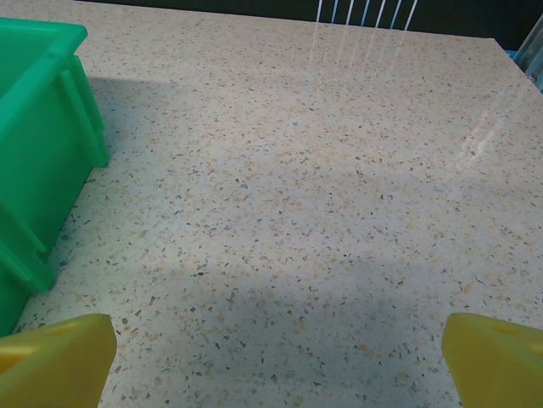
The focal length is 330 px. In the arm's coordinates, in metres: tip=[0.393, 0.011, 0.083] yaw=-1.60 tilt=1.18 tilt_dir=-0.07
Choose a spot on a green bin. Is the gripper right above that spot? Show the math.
Green bin: pixel (52, 125)
Going straight down, the gripper lands at: (262, 391)
Offset right in the picture ≈ -0.112 m
Offset up in the picture ≈ 0.104 m
Picture right, in the arm's axes = (cos(yaw), sin(yaw)) = (cos(-1.60), sin(-1.60)) = (-0.029, -1.000)
Picture up, in the arm's axes = (-sin(yaw), cos(yaw)) = (1.000, -0.029)
Move = offset right × picture right + offset up × picture up = -0.112 × (-0.029, -1.000) + 0.104 × (1.000, -0.029) = (0.107, 0.109) m
New position = tip + move = (0.393, 0.011) + (0.107, 0.109) = (0.500, 0.120) m
Length of the move = √(0.107² + 0.109²) = 0.153 m
Lined up (within 0.02 m)? 0.153 ≥ 0.02, so no
